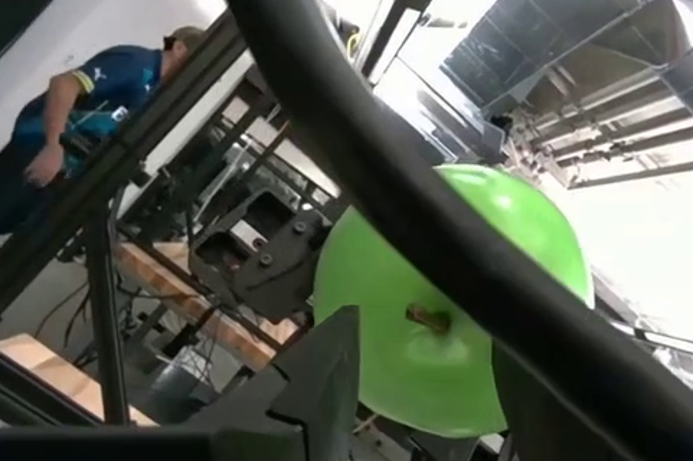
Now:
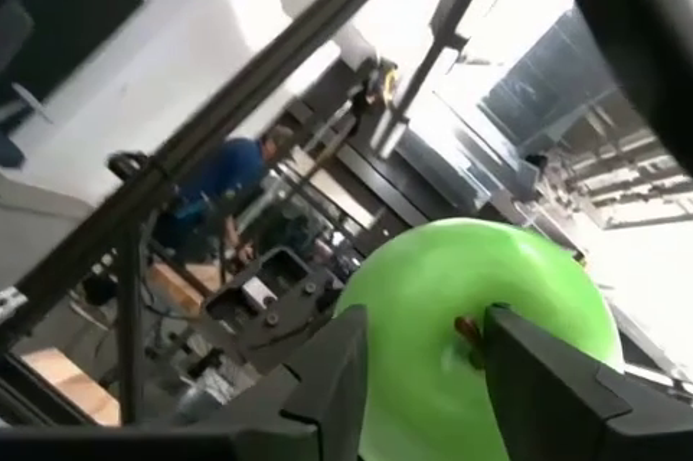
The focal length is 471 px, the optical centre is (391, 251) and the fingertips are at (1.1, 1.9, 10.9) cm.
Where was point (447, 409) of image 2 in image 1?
[431, 363]
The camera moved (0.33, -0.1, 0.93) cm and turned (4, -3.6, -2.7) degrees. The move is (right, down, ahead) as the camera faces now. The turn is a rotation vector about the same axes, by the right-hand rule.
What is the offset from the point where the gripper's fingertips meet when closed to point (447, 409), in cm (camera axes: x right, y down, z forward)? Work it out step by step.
Same point in image 1: (431, 363)
Lens distortion: small
With the camera's turn undone = (431, 363) rotated by (-4, 3.6, 2.7) degrees = (456, 402)
Disparity in x = 456 - 447 = 9 px, too small to triangulate
Estimated depth: about 10.6 cm
Right of the camera = (x - centre x) * depth / focal length = (447 - 391) * 10.6 / 471 = 1.3 cm
Down from the camera = (y - centre y) * depth / focal length = (409 - 251) * 10.6 / 471 = 3.6 cm
Offset = (right, down, depth) - fingertips = (1.3, 3.6, 10.6) - (1.1, 1.9, 10.9) = (0.2, 1.7, -0.3) cm
Between the fingers? maybe
